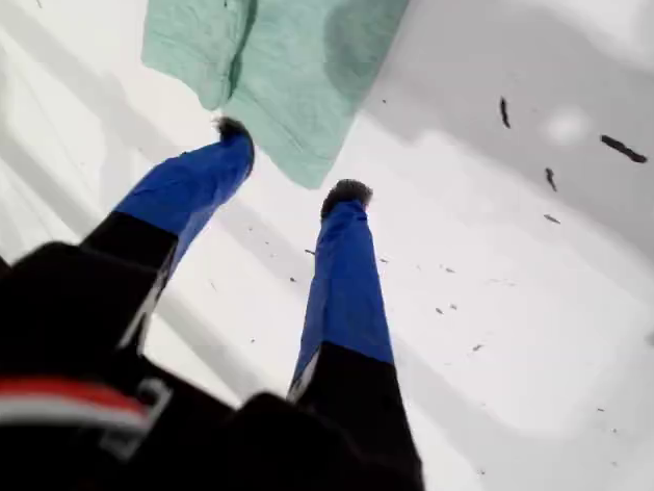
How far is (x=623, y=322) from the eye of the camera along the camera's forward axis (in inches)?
8.19

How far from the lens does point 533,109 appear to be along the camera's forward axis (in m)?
0.191

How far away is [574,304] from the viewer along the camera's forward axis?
0.713 feet

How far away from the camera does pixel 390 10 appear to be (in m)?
0.207
